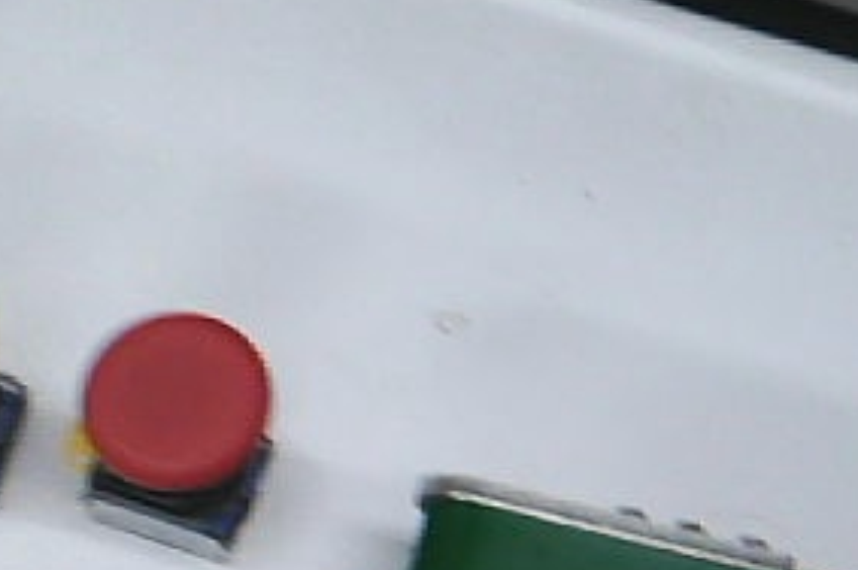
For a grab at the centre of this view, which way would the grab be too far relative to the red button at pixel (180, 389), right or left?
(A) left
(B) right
B
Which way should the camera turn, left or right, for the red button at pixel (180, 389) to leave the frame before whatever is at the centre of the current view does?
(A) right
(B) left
A
